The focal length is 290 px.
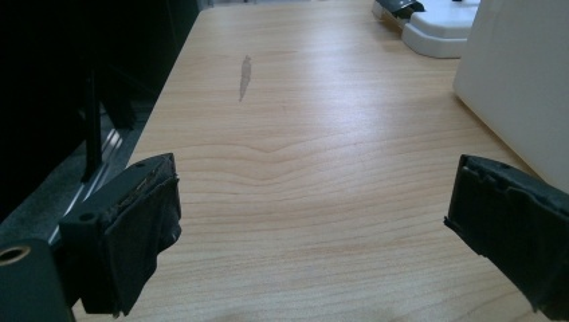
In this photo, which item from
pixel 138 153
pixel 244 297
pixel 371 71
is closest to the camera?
pixel 244 297

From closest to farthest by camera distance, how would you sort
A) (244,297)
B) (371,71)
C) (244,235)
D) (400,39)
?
(244,297) < (244,235) < (371,71) < (400,39)

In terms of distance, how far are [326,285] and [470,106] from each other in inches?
6.78

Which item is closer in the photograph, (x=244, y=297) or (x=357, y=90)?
(x=244, y=297)

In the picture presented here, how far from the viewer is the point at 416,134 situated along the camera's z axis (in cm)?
19.2

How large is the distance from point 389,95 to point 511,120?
8.3 cm

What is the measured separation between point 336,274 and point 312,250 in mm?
15

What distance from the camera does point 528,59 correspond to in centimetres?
15.9

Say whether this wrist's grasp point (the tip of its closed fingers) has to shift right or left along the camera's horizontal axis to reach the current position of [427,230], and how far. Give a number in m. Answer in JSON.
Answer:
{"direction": "right", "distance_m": 0.057}

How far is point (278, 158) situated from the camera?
17.5cm

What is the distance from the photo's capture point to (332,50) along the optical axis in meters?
0.303

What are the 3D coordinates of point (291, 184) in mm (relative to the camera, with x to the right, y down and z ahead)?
(5, 13, 159)

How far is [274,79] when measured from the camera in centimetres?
25.3

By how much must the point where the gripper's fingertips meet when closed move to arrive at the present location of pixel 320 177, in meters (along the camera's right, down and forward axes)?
(0.010, 0.003, 0.050)

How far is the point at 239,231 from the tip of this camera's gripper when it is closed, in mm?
48

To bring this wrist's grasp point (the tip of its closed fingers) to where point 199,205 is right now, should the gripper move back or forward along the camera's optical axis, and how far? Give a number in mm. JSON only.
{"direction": "forward", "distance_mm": 36}

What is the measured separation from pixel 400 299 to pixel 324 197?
0.190 feet

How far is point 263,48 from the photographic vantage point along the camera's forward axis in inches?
12.20

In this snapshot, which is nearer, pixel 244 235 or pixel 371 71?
pixel 244 235

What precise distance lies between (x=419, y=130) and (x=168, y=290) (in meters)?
0.175

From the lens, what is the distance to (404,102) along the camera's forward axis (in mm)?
222

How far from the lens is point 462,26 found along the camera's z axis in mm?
263

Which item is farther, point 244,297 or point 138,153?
point 138,153

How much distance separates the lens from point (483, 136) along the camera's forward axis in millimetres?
189

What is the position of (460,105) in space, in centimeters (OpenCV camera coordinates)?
(13.5, -4.2, 21.9)

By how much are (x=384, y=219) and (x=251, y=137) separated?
0.318ft

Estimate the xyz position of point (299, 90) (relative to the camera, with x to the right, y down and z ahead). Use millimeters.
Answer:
(14, -57, 239)
